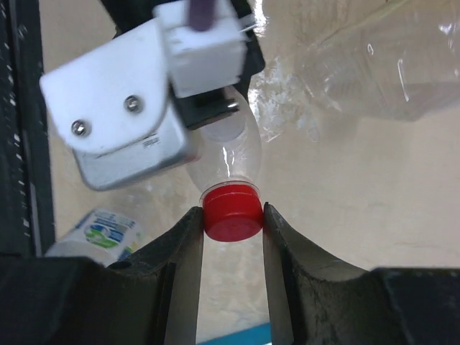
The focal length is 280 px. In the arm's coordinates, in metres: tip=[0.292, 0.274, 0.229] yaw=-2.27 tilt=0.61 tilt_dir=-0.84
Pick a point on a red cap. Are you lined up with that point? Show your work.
Red cap: pixel (232, 208)
Where the gripper would land, going straight down: (233, 210)
Error right in the image ≈ -0.001 m
Error up in the image ≈ 0.006 m
Image right, in the arm's axes = (cos(yaw), sin(yaw)) = (cos(-2.27), sin(-2.27)) = (-0.644, -0.765)
Image up, in the arm's axes = (-sin(yaw), cos(yaw)) = (0.765, -0.644)
Move = error right × image right + error up × image up = -0.001 × (-0.644, -0.765) + 0.006 × (0.765, -0.644) = (0.005, -0.003) m
Goal = tip + move = (0.292, 0.274) + (0.005, -0.003) = (0.297, 0.271) m
Length of the move = √(0.005² + (-0.003)²) = 0.006 m
Lined up (within 0.02 m)? 0.006 < 0.02, so yes
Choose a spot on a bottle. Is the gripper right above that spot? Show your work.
Bottle: pixel (224, 174)
Where the gripper would land, going straight down: (233, 210)
Error right in the image ≈ -0.004 m
Error up in the image ≈ 0.017 m
Image right, in the arm's axes = (cos(yaw), sin(yaw)) = (cos(-2.27), sin(-2.27)) = (-0.644, -0.765)
Image up, in the arm's axes = (-sin(yaw), cos(yaw)) = (0.765, -0.644)
Move = error right × image right + error up × image up = -0.004 × (-0.644, -0.765) + 0.017 × (0.765, -0.644) = (0.016, -0.008) m
Goal = tip + move = (0.292, 0.274) + (0.016, -0.008) = (0.308, 0.266) m
Length of the move = √(0.016² + (-0.008)²) = 0.018 m
Lined up (within 0.02 m)? 0.018 < 0.02, so yes
